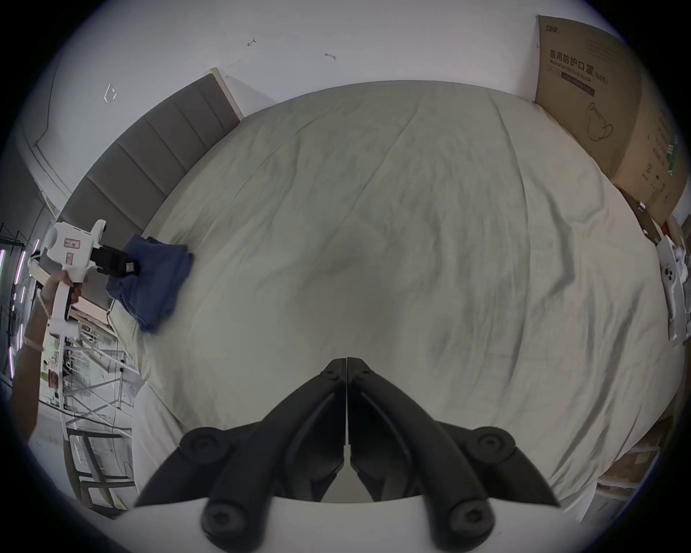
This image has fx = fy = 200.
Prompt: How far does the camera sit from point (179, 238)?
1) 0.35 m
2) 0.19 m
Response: 1

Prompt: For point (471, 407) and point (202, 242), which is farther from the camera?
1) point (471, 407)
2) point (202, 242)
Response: 2

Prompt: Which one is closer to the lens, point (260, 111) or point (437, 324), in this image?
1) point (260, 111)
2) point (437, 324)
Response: 2

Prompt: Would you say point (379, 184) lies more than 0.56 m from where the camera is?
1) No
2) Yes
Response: 1

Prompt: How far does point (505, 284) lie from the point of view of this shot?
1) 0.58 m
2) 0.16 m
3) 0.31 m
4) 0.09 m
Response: 2

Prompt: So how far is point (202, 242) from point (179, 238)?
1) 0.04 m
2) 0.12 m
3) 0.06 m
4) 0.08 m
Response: 2

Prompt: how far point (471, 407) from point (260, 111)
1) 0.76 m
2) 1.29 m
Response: 2

